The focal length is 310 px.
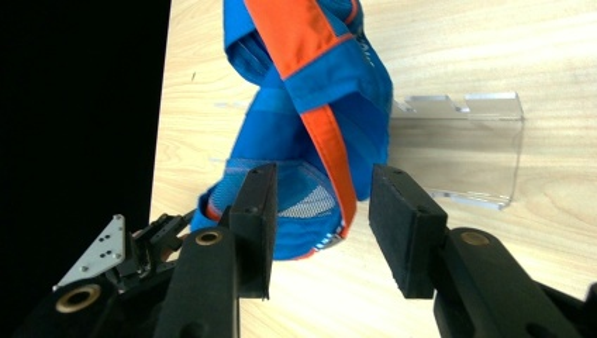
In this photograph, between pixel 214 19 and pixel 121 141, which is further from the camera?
pixel 121 141

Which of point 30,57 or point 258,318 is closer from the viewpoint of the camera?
point 258,318

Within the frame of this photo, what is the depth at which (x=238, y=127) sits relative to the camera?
432 millimetres

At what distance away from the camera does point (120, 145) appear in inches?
42.39

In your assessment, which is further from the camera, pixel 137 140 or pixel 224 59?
pixel 137 140

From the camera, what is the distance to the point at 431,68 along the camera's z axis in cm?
26.5

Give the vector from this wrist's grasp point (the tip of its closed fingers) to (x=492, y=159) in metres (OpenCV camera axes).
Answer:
(0.139, -0.013, 0.120)

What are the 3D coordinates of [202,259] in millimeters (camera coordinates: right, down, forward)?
(-20, 19, 62)

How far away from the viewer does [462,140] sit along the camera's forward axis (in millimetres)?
246

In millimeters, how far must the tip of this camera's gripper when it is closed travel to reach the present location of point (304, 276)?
261

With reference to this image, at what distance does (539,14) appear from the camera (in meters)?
0.218

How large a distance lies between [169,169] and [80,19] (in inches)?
29.38

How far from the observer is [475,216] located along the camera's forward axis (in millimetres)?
238

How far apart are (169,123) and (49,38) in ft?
2.165

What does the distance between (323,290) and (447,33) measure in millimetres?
276

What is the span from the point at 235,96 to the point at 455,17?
0.945 feet

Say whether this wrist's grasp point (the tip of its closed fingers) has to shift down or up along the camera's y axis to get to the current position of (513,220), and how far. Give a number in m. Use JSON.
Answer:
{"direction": "down", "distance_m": 0.031}

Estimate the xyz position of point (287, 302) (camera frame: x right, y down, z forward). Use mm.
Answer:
(-12, 157, 359)

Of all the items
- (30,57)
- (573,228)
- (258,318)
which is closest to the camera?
(573,228)

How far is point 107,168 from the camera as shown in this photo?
105.8cm

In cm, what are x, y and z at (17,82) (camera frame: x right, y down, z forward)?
(-78.4, -24.2, 85.1)

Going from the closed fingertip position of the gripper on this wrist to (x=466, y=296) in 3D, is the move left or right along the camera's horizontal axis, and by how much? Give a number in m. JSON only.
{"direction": "right", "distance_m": 0.023}

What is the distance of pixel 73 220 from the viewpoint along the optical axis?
1005 mm

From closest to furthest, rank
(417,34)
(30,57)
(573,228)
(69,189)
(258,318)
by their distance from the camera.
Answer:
(573,228), (417,34), (258,318), (30,57), (69,189)

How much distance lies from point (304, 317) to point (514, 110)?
285 millimetres

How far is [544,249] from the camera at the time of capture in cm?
21.1
